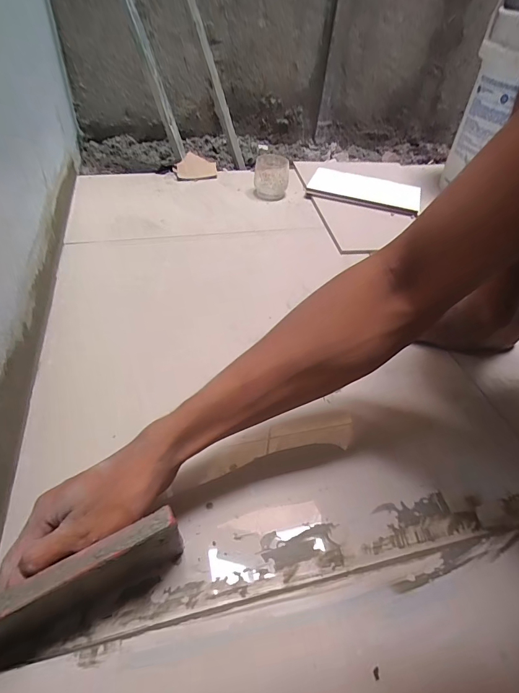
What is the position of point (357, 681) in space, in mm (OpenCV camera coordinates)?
(69, 237, 262)

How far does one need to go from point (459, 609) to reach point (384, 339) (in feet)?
0.736

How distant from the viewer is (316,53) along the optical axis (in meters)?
0.949

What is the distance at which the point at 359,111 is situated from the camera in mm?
1094

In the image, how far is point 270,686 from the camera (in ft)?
0.851

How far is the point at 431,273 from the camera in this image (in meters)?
0.287

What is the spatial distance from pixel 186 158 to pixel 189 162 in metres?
0.011

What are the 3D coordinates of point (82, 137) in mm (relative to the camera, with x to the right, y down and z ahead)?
(-458, -540, 960)

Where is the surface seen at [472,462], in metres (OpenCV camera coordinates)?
(0.235, 0.128, 0.410)

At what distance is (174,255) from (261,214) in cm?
23.0

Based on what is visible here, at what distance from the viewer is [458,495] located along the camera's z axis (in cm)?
38.4

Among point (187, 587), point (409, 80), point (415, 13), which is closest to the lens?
point (187, 587)

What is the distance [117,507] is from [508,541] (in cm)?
33.7

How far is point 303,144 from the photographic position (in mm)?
1107

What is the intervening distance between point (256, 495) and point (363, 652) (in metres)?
0.148

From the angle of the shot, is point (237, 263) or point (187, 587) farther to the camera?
point (237, 263)

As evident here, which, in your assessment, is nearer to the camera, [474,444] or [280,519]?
[280,519]

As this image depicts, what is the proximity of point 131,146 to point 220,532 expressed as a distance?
1.006 m

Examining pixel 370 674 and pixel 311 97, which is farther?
pixel 311 97

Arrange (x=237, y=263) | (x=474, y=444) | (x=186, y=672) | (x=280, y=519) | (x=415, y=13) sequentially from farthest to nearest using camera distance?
(x=415, y=13)
(x=237, y=263)
(x=474, y=444)
(x=280, y=519)
(x=186, y=672)

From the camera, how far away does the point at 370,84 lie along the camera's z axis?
1.054m

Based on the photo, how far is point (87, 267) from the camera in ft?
2.080

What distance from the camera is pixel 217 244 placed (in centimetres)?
70.9
